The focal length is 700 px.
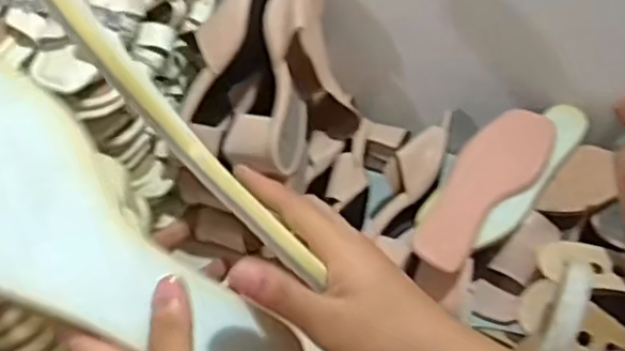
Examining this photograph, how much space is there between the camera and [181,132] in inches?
13.80

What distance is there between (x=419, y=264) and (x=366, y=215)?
14.1 centimetres

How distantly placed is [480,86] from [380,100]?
0.405 ft

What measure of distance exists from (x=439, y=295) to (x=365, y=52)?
0.306 metres

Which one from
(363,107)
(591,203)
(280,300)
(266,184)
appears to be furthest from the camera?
(363,107)

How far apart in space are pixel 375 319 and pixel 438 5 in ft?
1.771

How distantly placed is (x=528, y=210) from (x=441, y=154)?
120mm

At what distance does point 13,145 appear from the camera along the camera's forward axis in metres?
0.323

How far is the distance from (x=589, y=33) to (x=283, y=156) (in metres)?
0.354

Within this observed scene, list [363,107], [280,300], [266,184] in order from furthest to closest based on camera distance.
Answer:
[363,107] > [266,184] > [280,300]

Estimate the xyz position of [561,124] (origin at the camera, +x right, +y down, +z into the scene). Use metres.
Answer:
(0.278, -0.056, 0.763)

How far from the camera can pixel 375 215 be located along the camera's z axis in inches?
32.71

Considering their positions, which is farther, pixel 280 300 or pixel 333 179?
pixel 333 179

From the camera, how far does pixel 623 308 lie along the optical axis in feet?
2.233

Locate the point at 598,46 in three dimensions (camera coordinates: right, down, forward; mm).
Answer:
(311, -139, 741)

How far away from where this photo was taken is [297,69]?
0.744 metres

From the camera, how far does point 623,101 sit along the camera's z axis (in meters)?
0.760

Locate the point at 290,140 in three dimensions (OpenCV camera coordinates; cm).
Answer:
(-2.1, -3.5, 70.7)

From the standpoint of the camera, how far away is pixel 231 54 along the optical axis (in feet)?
2.325

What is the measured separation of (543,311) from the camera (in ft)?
2.102

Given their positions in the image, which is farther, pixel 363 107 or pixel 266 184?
pixel 363 107

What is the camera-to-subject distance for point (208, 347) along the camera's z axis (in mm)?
342
